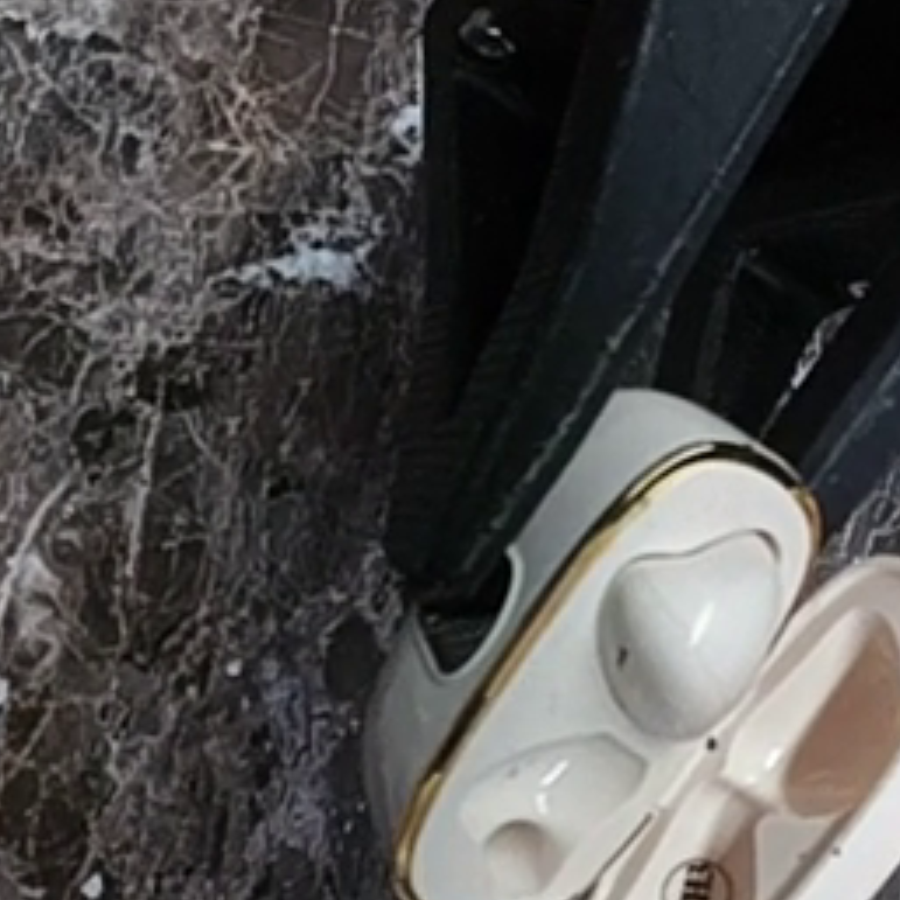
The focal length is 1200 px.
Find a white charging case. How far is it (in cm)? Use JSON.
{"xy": [712, 859], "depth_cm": 10.8}
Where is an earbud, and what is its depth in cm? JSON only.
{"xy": [688, 618], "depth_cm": 9.6}
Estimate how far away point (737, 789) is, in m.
0.110
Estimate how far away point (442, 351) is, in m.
0.124
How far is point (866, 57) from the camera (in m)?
0.126
